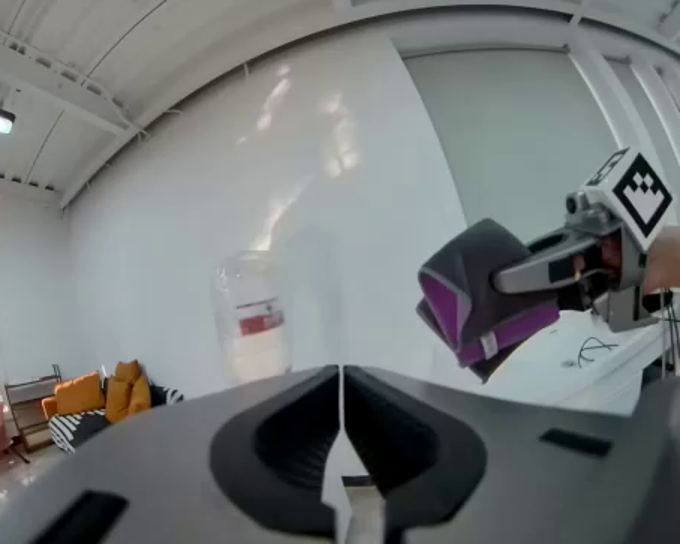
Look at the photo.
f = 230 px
Tell me: the spot at (232, 141) or the spot at (508, 165), which is nearer the camera?

the spot at (508, 165)

Work out how far the spot at (159, 192) is from the camera's viewpoint. No need to be exact.

approximately 1404 mm

i need the depth for the spot at (331, 333)
No need to be exact.

approximately 1080 mm

How far apart are the spot at (232, 141) and the white wall at pixel (315, 173) in real space, point to point? No need to be exact.

approximately 665 mm

